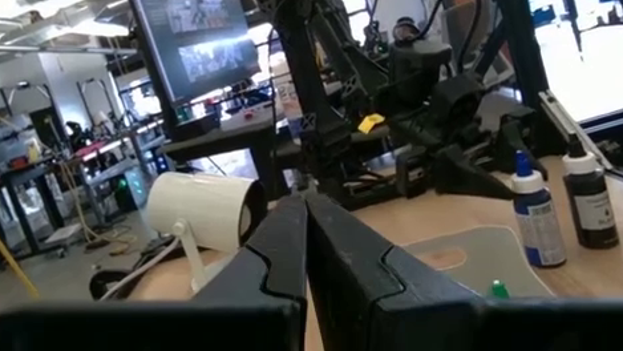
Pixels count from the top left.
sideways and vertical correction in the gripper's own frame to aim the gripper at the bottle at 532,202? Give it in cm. 26.3 centimeters to the right, 16.1 centimeters down
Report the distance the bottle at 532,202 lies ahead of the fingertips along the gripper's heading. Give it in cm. 28.4 centimeters
